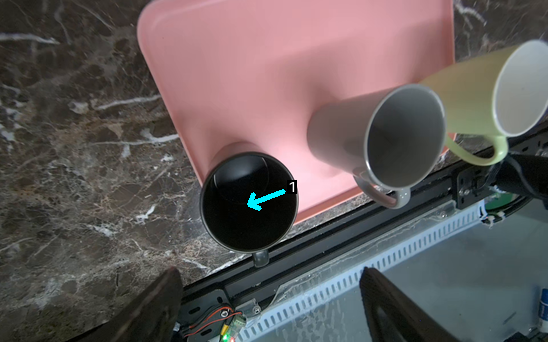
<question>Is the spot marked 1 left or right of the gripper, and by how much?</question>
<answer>1.0 in to the left.</answer>
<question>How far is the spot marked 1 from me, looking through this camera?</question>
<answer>~9.8 in.</answer>
